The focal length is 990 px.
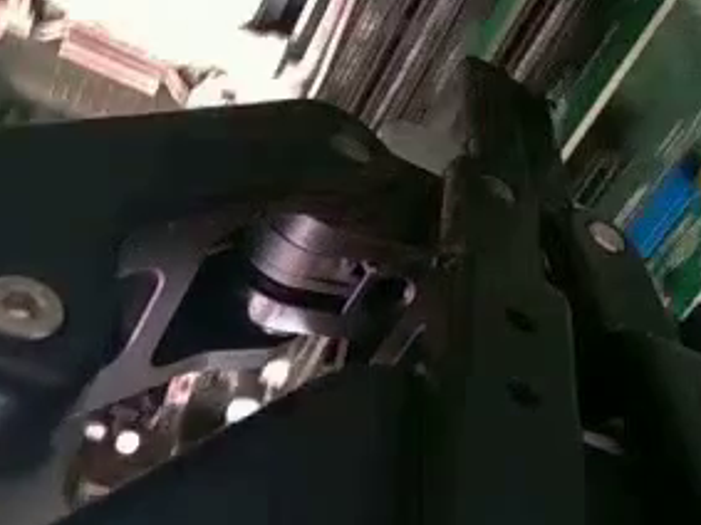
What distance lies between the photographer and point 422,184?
5.09 inches

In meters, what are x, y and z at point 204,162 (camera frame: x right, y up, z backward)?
(-0.015, 0.011, -0.104)

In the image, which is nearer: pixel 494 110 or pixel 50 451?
pixel 50 451

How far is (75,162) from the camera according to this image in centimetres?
9.5

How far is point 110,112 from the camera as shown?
20.4 cm

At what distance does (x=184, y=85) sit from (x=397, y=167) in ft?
0.266

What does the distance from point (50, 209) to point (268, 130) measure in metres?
0.034

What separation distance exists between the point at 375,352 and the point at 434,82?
8.9cm

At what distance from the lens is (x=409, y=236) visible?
0.121m

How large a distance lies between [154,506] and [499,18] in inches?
5.26

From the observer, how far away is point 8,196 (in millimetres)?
86

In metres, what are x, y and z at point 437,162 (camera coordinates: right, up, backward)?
(0.012, 0.014, -0.137)

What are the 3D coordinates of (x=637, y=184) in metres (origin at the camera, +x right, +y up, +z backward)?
(0.061, 0.017, -0.204)

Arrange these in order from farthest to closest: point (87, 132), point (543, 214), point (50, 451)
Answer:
point (543, 214) > point (87, 132) > point (50, 451)

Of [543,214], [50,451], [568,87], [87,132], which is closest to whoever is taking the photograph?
[50,451]

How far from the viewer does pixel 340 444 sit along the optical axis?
0.272 ft

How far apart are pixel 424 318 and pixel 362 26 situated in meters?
0.097

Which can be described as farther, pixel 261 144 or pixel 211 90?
pixel 211 90

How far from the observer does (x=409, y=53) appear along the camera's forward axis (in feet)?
0.618

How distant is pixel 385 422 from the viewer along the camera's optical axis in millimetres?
87

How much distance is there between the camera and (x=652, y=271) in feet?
0.652

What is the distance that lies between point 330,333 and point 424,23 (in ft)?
0.291
